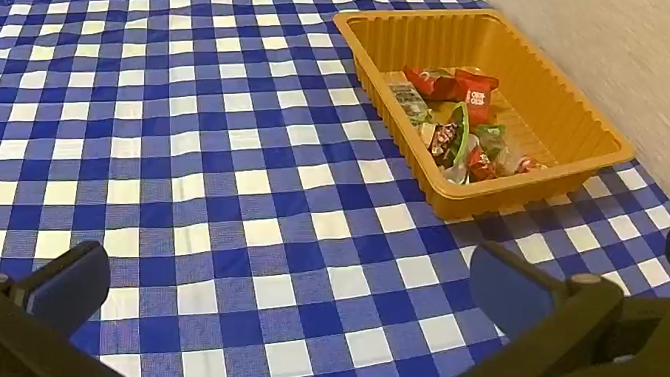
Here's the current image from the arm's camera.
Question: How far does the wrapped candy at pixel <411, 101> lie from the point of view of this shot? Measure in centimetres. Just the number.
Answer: 53.8

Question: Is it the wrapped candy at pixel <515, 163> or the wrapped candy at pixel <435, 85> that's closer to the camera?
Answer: wrapped candy at pixel <515, 163>

